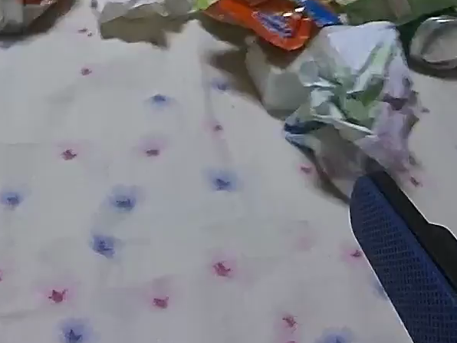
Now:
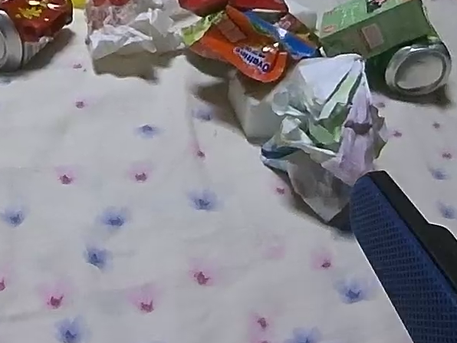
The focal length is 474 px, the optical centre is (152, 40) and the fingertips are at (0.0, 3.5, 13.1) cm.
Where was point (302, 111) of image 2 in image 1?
[333, 83]
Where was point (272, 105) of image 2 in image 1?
[299, 75]
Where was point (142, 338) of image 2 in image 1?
[155, 339]
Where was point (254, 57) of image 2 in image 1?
[275, 23]
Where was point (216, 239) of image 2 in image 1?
[237, 226]
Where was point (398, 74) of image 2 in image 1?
[424, 46]
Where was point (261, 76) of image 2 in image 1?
[284, 43]
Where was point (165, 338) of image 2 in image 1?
[181, 339]
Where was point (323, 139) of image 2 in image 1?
[356, 114]
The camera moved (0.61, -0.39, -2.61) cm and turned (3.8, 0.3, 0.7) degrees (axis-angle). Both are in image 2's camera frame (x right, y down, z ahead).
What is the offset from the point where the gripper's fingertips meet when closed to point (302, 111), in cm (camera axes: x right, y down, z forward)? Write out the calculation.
Same point in image 1: (333, 83)
Lens distortion: too large to triangulate
Estimated depth ≈ 23.1 cm
Right of the camera ≈ 7.6 cm
Down from the camera ≈ 3.6 cm
Offset = (right, down, depth) − fingertips = (7.6, 3.6, 23.1) − (0.0, 3.5, 13.1) = (7.6, 0.1, 10.0) cm
Between the fingers? no
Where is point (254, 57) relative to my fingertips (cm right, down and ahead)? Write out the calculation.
Same point in image 1: (275, 23)
Lens distortion: too large to triangulate
Estimated depth ≈ 30.1 cm
Right of the camera = (x − centre x) × depth / focal length = (254 − 152) × 30.1 / 474 = 6.5 cm
Down from the camera = (y − centre y) × depth / focal length = (57 − 40) × 30.1 / 474 = 1.1 cm
Offset = (right, down, depth) − fingertips = (6.5, 1.1, 30.1) − (0.0, 3.5, 13.1) = (6.5, -2.4, 17.0) cm
Between the fingers? no
